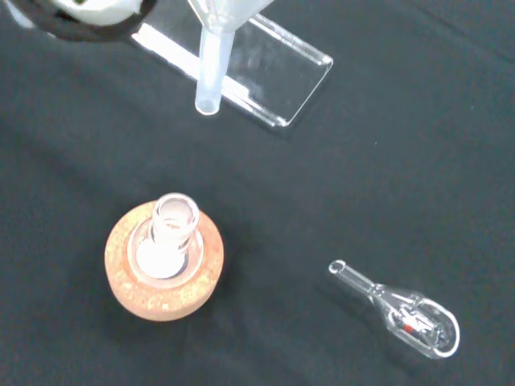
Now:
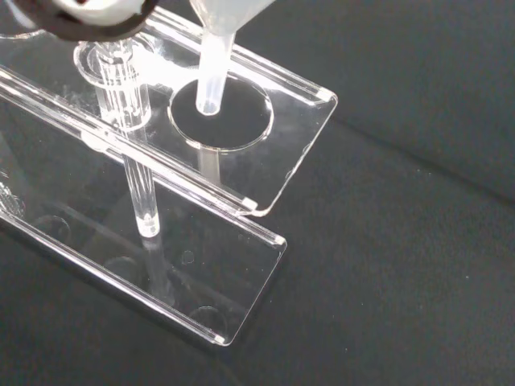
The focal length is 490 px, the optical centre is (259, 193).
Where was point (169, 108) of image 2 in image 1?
out of view
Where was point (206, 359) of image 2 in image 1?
[268, 133]
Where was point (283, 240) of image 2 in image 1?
[330, 60]
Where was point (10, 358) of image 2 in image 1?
[115, 112]
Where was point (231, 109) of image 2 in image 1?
out of view
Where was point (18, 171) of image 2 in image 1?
out of view
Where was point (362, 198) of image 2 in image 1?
[392, 41]
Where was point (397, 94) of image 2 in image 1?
out of view
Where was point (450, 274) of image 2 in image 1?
[459, 102]
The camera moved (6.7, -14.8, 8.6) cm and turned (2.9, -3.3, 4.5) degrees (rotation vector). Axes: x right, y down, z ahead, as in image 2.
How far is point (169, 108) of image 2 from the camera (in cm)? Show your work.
Same point in image 1: out of view, so can't triangulate
Estimated depth ≈ 21.7 cm
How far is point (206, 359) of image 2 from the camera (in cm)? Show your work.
Same point in image 1: (268, 133)
Lens distortion: small
Corrected for the turn = (268, 133) rotated by (-2.9, 3.3, -4.5) degrees = (292, 156)
Shift in y = 156 − 359 = -203 px
Pixels from centre = 156 − 193 = -37 px
Depth = (focal length × move down − pixels from centre × move ahead) ÷ shift = (490 × (-14.8) − (-37) × 8.6) ÷ (-203) = (-7252 − (-318.2)) ÷ (-203) = -6933.8 ÷ (-203) = 34.2 cm
